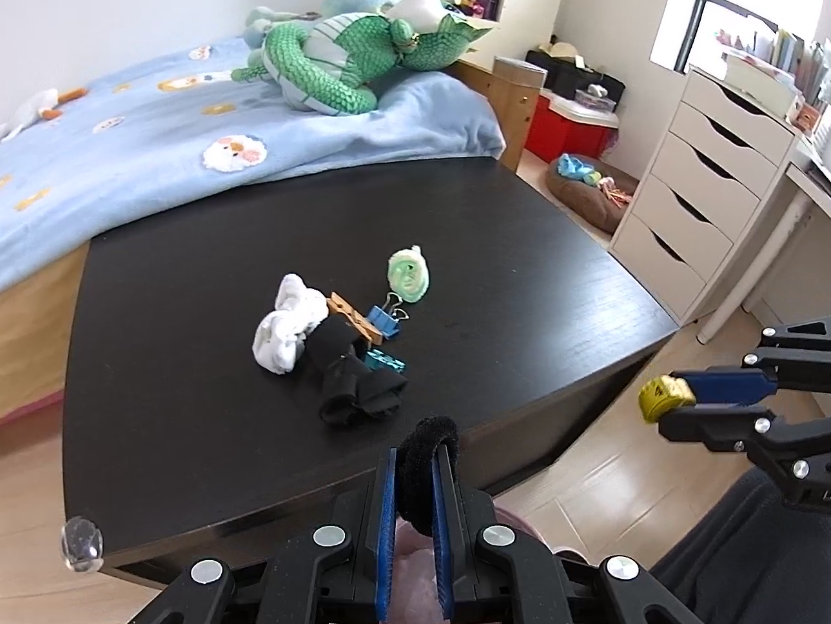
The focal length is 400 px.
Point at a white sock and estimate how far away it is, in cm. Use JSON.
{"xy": [287, 329], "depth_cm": 25.7}
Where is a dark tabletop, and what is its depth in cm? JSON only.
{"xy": [538, 261], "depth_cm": 39.9}
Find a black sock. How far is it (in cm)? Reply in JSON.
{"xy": [354, 387], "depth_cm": 23.7}
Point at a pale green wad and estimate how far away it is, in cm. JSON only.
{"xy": [409, 274], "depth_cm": 32.2}
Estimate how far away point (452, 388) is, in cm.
28.6
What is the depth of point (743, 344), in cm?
101.4
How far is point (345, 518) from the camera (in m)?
0.088
